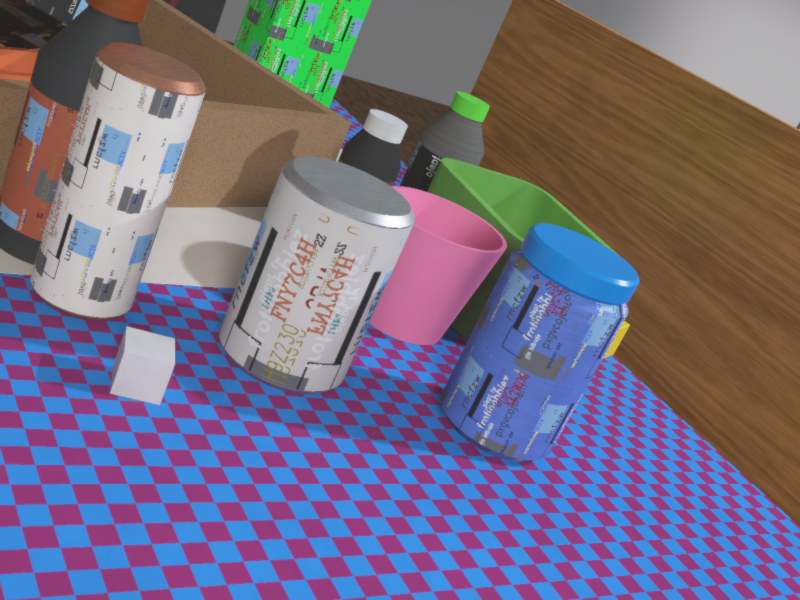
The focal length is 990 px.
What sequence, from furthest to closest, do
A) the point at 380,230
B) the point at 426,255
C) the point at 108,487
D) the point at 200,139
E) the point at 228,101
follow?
the point at 228,101 → the point at 200,139 → the point at 426,255 → the point at 380,230 → the point at 108,487

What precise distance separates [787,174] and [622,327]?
319 mm

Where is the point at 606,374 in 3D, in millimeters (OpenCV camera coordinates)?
(154, 56, 737)

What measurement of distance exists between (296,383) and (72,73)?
19.4cm

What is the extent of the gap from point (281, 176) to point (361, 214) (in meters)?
0.05

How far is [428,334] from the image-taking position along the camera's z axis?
2.112 feet

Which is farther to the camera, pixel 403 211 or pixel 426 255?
pixel 426 255

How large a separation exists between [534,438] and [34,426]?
26.5cm

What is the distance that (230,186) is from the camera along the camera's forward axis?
71.4cm

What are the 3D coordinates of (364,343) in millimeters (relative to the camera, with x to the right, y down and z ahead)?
(-22, 27, 617)

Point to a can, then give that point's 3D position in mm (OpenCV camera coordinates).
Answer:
(116, 181), at (-135, -57, 472)

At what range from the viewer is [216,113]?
2.177 feet

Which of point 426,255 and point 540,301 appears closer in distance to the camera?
point 540,301

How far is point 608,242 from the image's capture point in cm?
112.9

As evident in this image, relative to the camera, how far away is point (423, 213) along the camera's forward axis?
67.9cm

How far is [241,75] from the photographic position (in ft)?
2.71

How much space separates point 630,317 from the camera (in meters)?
1.09

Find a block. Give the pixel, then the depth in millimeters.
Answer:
(143, 366), 457 millimeters

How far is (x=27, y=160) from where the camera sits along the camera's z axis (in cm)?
51.6
